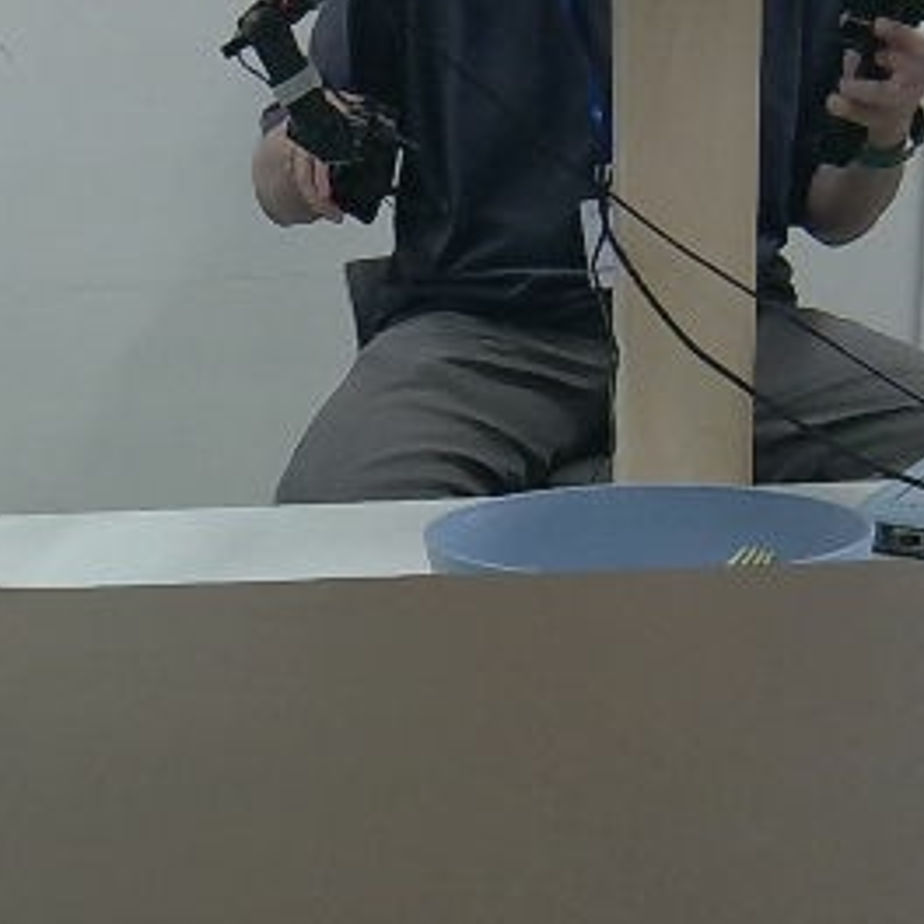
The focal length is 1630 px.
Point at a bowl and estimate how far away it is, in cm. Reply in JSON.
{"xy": [582, 530], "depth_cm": 80.5}
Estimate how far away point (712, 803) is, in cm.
40.7
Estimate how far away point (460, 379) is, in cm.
146.3
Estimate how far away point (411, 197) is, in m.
1.627
